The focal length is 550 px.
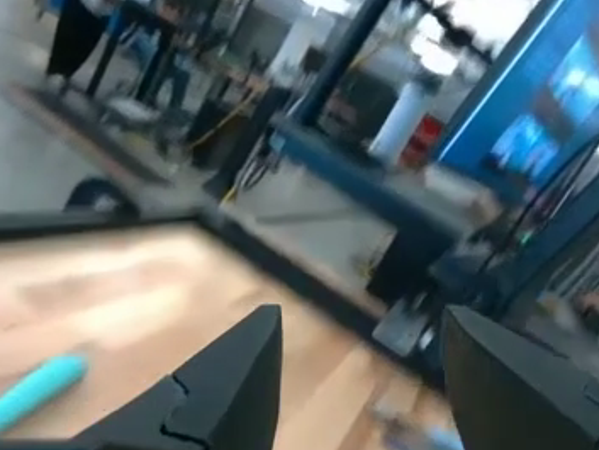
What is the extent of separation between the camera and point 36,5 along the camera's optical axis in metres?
5.240

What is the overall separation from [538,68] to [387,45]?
14.57 inches

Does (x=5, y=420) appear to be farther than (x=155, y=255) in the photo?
No

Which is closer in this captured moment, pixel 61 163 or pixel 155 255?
pixel 155 255

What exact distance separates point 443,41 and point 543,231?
0.678m

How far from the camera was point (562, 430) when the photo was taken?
6.3 centimetres

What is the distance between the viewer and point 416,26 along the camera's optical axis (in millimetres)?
1159

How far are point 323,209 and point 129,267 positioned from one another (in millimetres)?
4516

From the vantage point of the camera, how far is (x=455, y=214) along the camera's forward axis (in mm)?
1178

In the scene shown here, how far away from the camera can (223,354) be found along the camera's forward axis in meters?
0.082

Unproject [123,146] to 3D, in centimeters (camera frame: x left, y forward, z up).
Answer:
(125.7, 395.9, 55.6)

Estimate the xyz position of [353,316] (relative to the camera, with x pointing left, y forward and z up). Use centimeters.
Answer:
(-6.9, 69.0, -11.5)

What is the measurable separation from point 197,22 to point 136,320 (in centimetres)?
434.3

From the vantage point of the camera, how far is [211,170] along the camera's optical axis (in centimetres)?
452.8

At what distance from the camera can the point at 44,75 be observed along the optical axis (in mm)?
4492

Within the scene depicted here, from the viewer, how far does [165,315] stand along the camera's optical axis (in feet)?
1.613

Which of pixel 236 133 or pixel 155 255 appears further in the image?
pixel 236 133
